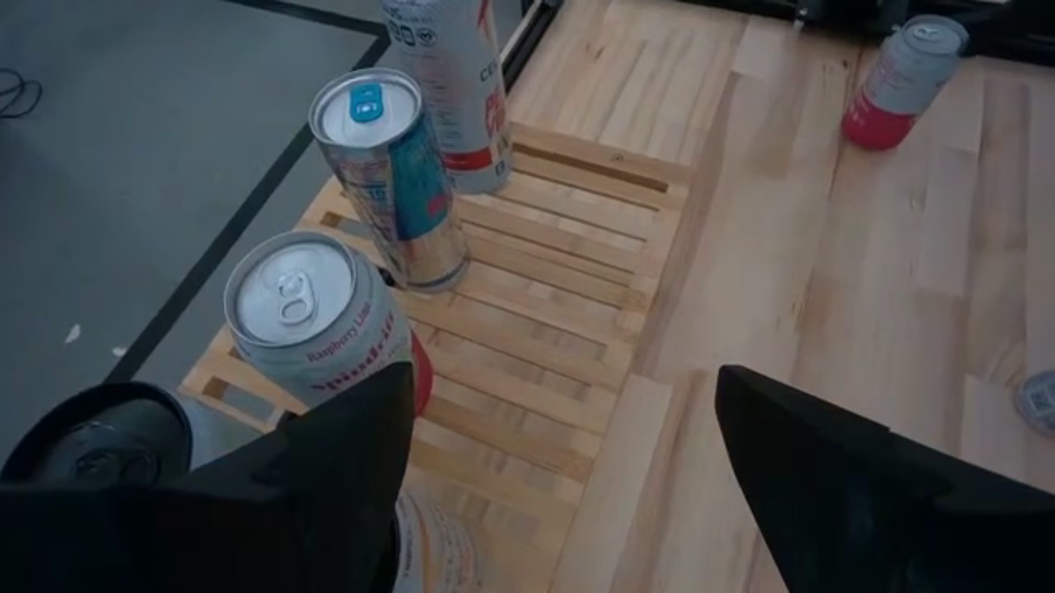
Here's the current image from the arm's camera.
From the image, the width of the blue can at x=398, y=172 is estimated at 0.048 m.
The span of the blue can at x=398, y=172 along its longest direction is 0.128 m.
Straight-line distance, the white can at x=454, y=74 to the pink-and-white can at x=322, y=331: 0.156 m.
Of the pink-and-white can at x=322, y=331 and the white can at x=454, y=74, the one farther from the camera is the white can.
